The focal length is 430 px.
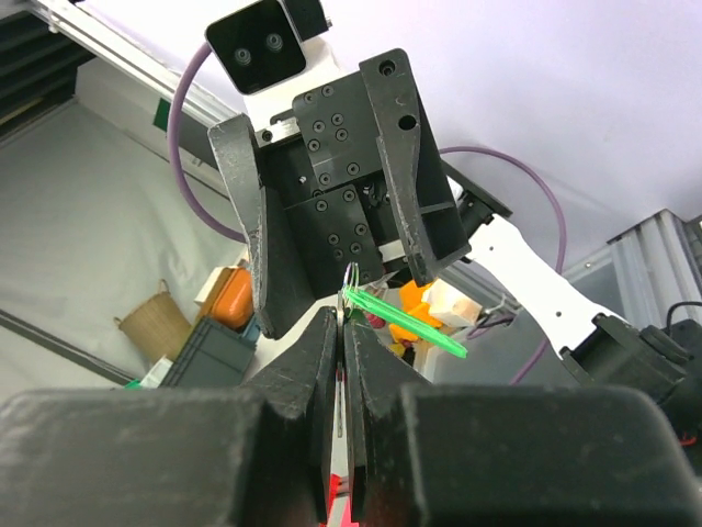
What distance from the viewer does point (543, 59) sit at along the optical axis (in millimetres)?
508

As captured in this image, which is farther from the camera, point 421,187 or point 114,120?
point 114,120

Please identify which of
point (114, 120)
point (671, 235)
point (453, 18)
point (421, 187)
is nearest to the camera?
point (421, 187)

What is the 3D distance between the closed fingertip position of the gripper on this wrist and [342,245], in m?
0.074

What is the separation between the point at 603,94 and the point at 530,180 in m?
0.144

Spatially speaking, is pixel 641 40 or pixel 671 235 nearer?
pixel 641 40

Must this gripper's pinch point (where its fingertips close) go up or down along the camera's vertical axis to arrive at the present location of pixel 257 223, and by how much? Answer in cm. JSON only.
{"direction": "up", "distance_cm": 3.5}

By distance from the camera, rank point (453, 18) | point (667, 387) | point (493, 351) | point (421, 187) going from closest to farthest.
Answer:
point (421, 187) → point (667, 387) → point (453, 18) → point (493, 351)

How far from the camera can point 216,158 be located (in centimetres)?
20.7

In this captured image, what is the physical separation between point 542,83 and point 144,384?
204.8 cm

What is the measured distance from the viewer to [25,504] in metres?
0.028

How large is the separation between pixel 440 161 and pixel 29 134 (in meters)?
3.349

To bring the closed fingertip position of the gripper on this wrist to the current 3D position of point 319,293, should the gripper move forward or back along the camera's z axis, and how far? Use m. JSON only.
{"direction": "forward", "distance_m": 0.072}

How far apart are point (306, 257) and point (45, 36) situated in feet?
10.567

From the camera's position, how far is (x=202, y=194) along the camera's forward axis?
3.064 meters

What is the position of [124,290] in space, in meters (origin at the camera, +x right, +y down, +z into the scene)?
(-1.288, 0.163, 2.465)

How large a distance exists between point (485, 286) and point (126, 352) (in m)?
2.123

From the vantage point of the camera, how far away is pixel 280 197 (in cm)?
22.0

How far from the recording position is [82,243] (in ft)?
8.180

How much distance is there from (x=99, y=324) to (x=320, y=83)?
2497 millimetres

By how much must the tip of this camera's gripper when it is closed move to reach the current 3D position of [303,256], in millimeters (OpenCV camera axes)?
(-20, -22, 71)

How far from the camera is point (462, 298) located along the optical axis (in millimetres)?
857

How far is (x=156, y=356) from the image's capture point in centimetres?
222.8

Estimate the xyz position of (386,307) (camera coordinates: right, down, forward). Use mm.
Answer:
(12, 15, 138)

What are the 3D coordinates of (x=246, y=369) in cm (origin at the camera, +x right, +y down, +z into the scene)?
(-54.1, 56.7, 227.8)

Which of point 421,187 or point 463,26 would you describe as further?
point 463,26

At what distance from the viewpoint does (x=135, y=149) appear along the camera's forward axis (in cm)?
303.8
